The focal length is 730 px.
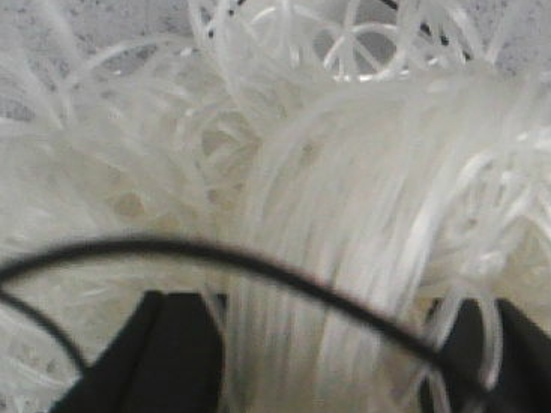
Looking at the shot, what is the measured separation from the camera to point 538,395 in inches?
3.47

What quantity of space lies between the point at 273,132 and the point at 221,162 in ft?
0.067

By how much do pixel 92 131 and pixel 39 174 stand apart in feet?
0.043

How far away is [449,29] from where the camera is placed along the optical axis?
252 mm

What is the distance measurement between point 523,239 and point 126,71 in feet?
0.534

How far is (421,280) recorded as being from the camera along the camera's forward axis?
0.109 meters

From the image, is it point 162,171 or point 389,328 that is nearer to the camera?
point 389,328

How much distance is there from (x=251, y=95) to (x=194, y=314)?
0.169ft

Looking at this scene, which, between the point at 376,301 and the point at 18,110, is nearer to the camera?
the point at 376,301

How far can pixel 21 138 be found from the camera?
0.488 ft

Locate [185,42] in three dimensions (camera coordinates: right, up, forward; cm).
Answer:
(-3.0, 5.5, 24.7)

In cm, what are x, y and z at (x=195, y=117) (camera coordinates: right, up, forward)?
(-1.5, 1.7, 14.3)

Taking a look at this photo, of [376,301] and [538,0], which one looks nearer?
[376,301]

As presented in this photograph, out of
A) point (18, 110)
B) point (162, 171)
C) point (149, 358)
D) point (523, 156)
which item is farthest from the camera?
point (18, 110)

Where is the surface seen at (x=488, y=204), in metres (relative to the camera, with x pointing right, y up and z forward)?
(0.034, 0.000, 0.114)

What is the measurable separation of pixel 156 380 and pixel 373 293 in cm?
3.1

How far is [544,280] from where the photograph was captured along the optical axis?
0.121 metres

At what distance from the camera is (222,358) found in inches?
4.04

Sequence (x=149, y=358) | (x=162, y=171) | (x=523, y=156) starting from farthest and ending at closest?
(x=162, y=171) > (x=523, y=156) > (x=149, y=358)

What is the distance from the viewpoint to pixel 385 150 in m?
0.111

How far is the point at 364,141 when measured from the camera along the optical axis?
0.112 m

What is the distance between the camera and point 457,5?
9.87 inches

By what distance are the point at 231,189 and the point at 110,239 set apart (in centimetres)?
2.3
